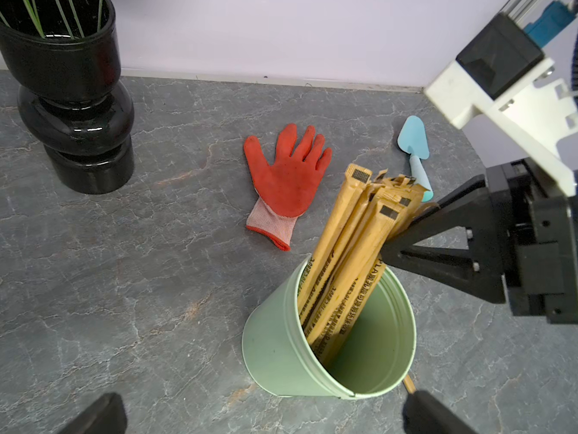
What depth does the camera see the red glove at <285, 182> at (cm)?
44 centimetres.

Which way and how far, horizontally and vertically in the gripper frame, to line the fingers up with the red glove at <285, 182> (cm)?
Right 4 centimetres; down 3 centimetres.

